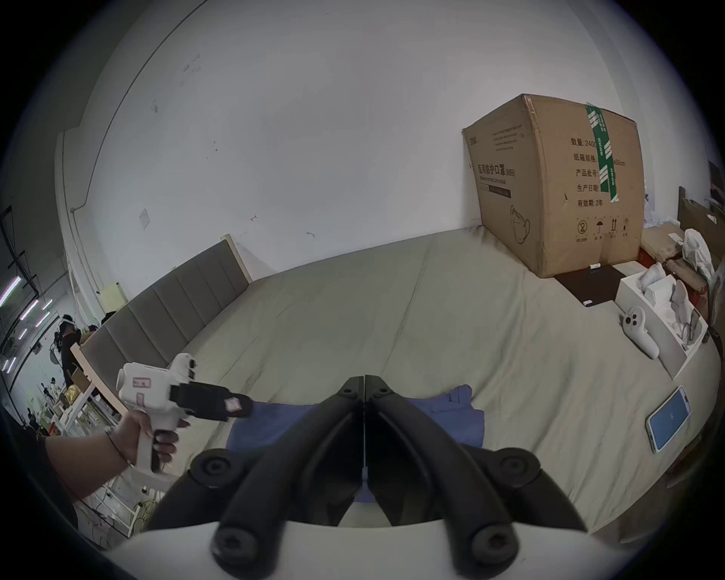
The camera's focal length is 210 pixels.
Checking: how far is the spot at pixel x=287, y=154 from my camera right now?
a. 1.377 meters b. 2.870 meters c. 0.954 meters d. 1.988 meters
c. 0.954 meters
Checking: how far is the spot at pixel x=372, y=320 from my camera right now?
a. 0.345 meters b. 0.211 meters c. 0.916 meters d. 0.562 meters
d. 0.562 meters
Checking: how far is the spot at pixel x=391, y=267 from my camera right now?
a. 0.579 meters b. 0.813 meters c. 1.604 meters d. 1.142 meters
b. 0.813 meters
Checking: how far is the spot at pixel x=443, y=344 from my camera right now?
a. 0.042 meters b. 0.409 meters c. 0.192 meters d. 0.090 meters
b. 0.409 meters
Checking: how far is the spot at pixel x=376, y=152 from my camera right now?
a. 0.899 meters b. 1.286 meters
a. 0.899 meters
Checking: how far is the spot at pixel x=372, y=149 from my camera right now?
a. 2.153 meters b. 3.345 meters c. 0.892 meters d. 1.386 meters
c. 0.892 meters
